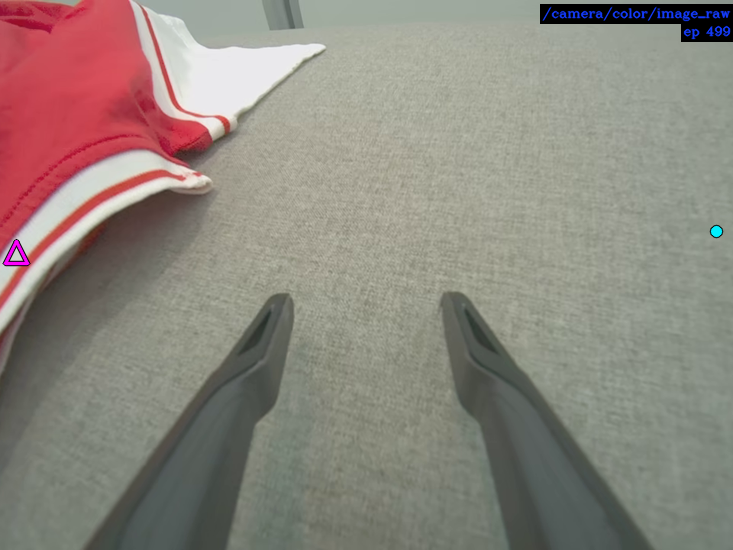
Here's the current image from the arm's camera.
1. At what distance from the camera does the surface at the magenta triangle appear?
10.8 cm
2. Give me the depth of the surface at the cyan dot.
11.4 cm
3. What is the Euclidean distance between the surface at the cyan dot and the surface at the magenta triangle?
21.2 cm
